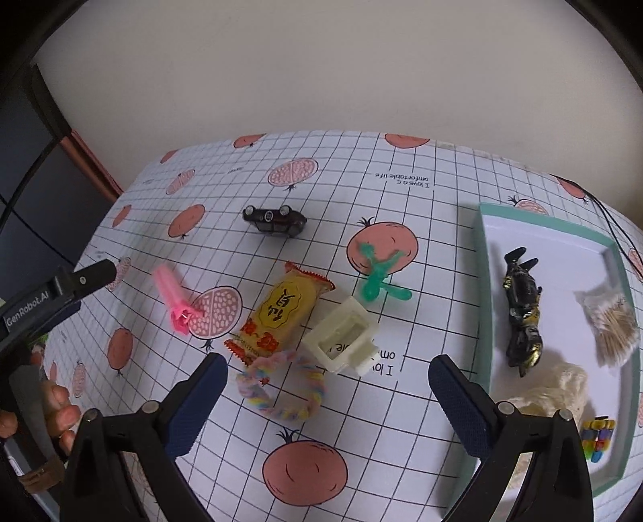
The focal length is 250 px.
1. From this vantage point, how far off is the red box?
No red box in view, so I can't say.
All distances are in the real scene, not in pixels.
2. how far is it the point at 276,294 to the point at 342,473
15.7 cm
3. Can you see whether the point at 351,72 or the point at 426,237 is farther from the camera?
The point at 351,72
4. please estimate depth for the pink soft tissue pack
I don't see the pink soft tissue pack anywhere in the frame.
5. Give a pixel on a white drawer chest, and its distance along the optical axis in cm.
The camera can't see the white drawer chest from here.
6. What's the camera's distance to the cream box?
17.7 cm
7. checking depth order, the yellow packet or the point at 327,128 nearer the camera?
The yellow packet
8. Distance of the green toy from camera < 10 cm? (Y/N)
N
